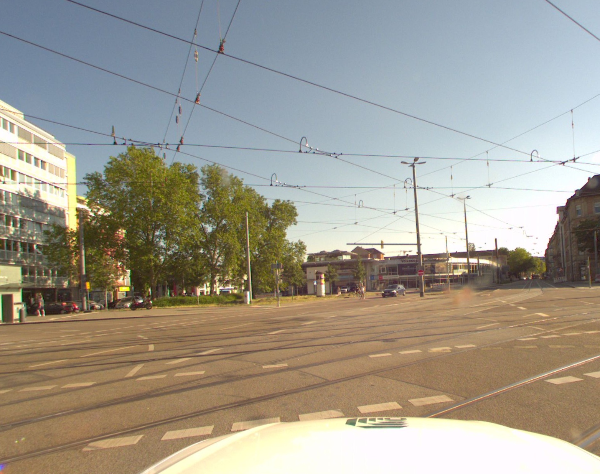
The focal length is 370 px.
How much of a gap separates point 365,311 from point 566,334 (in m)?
13.3

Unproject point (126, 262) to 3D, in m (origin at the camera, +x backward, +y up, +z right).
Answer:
(-52.04, -3.47, -21.10)

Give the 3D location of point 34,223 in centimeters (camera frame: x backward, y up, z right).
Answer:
(-5323, 126, -3143)

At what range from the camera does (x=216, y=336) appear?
1379cm

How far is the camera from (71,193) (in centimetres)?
6365

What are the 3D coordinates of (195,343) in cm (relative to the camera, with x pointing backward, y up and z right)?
(-1226, -332, -314)

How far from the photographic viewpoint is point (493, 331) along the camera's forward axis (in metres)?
9.61

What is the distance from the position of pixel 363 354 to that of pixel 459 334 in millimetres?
3506

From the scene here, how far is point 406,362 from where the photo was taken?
21.8ft

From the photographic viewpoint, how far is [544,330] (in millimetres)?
9083

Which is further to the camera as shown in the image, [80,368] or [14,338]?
[14,338]

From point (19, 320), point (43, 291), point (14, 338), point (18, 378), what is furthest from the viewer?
point (43, 291)

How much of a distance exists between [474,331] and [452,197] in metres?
8.37

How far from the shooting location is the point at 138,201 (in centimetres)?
4974

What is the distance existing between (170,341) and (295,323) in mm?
5196

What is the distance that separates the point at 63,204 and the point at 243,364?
5996 centimetres

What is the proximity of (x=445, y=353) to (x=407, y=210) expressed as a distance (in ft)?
43.6

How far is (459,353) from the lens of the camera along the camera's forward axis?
704cm

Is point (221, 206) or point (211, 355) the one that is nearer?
point (211, 355)

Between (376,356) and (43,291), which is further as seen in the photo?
(43,291)

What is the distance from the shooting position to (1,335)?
21377 mm

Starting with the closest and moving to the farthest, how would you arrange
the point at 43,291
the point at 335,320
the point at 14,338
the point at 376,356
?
the point at 376,356 → the point at 335,320 → the point at 14,338 → the point at 43,291

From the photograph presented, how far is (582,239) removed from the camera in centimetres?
5178
